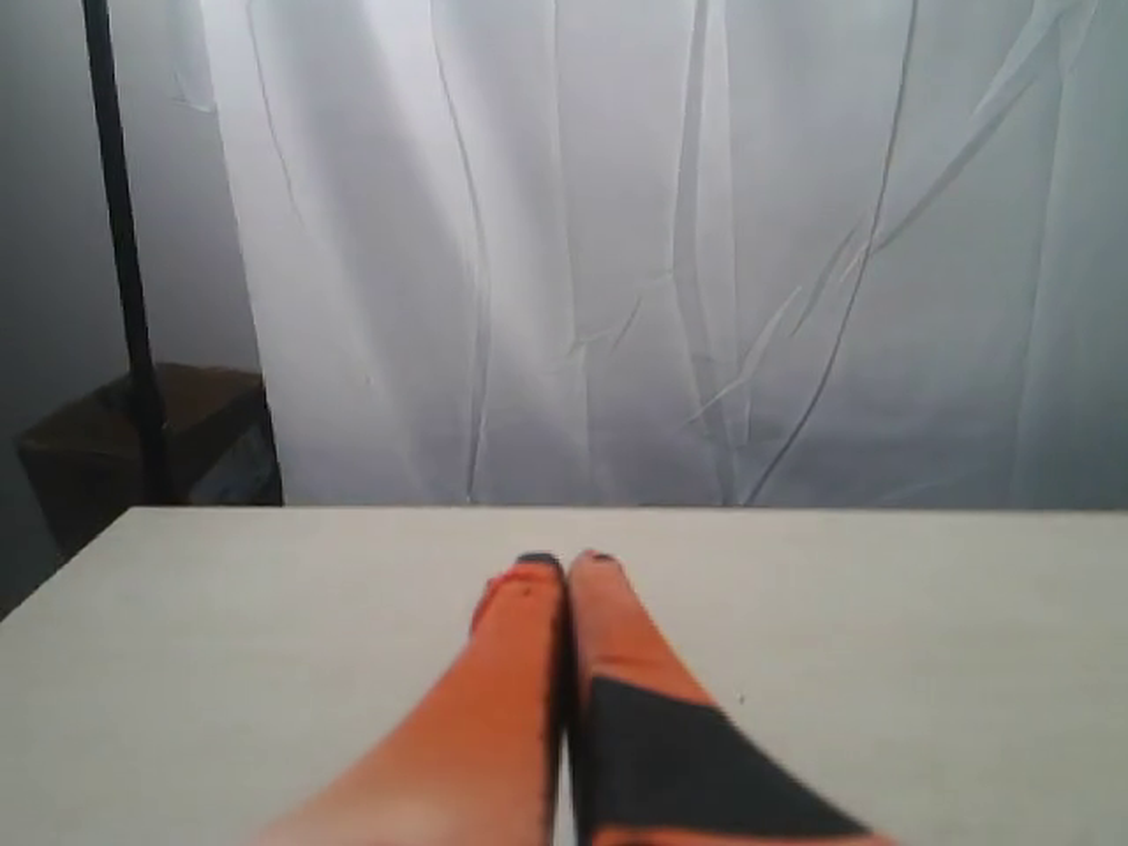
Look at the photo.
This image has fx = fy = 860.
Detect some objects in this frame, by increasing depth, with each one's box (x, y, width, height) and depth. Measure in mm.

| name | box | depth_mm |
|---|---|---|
| white plastic curtain | [201, 0, 927, 508] | 784 |
| black metal pole | [83, 0, 93, 504] | 855 |
| brown cardboard box | [18, 365, 264, 192] | 873 |

